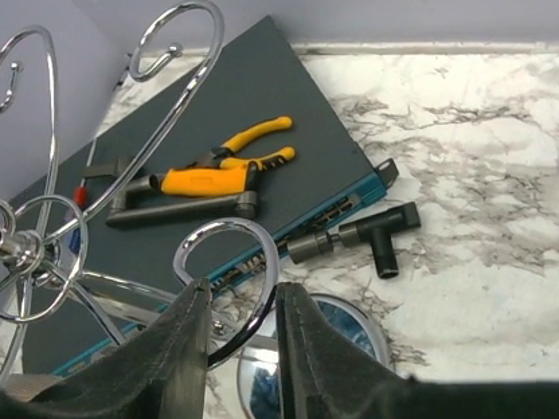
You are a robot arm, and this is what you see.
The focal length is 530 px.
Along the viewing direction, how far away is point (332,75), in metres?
Around 0.636 metres.

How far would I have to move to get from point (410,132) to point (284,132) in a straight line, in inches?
Around 5.2 inches.

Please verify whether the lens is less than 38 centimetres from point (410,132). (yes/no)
No.

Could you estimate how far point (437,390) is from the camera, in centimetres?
Around 3.4 centimetres.

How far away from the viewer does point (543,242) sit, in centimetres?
Around 44.7 centimetres.

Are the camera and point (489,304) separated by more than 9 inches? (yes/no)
Yes.

